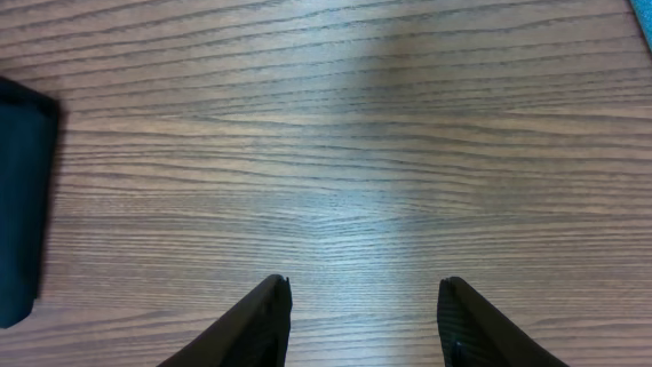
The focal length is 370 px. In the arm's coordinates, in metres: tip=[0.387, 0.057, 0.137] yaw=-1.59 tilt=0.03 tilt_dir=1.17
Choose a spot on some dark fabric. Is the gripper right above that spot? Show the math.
Dark fabric: at (29, 110)
Where the gripper would land: (370, 121)
Gap right in the image ≈ -0.208 m
Gap up in the image ≈ 0.006 m
Image right, in the arm's axes = (cos(yaw), sin(yaw)) = (cos(-1.59), sin(-1.59)) = (-0.019, -1.000)
Image up, in the arm's axes = (-sin(yaw), cos(yaw)) = (1.000, -0.019)
Move = gap right * image right + gap up * image up = -0.208 * (-0.019, -1.000) + 0.006 * (1.000, -0.019) = (0.010, 0.208) m
Target = tip + move = (0.387, 0.057) + (0.010, 0.208) = (0.397, 0.265) m
Distance to move = sqrt(0.010^2 + 0.208^2) = 0.208 m
Lined up (within 0.02 m)? 0.208 >= 0.02, so no
